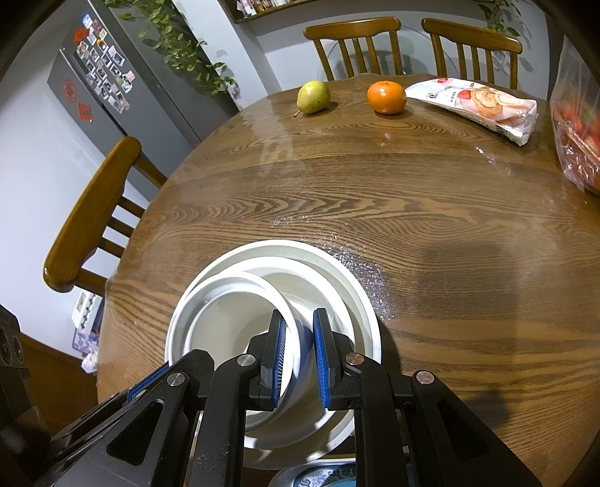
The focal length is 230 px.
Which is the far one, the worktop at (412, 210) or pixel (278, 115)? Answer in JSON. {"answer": "pixel (278, 115)"}
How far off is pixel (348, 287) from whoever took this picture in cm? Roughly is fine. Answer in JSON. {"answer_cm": 13}
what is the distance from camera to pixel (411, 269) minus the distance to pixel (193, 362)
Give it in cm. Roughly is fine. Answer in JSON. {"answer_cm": 7}
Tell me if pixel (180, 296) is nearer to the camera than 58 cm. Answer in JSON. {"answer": true}
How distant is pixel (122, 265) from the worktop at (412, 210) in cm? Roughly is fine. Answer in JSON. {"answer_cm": 45}
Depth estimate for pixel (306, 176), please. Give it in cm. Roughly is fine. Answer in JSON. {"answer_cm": 27}
